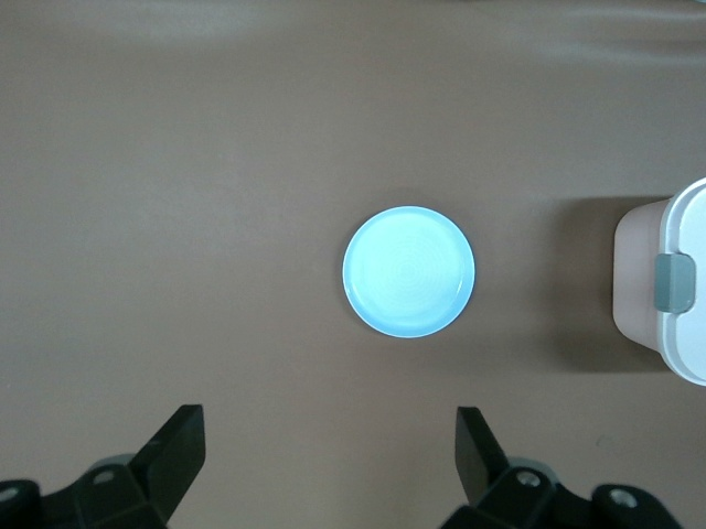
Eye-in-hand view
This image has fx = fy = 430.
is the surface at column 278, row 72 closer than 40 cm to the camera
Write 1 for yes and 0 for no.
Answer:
0
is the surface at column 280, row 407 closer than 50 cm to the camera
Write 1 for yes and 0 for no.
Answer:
0
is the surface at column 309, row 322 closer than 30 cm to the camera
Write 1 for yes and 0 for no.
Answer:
0
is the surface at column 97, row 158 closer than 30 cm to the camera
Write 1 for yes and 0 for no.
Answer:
0
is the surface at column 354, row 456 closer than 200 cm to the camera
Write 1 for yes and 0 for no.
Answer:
1
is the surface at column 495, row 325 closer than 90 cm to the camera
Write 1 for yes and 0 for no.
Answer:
1
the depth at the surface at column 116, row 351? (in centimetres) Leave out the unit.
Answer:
62
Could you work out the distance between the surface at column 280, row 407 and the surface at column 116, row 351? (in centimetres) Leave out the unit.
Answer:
25
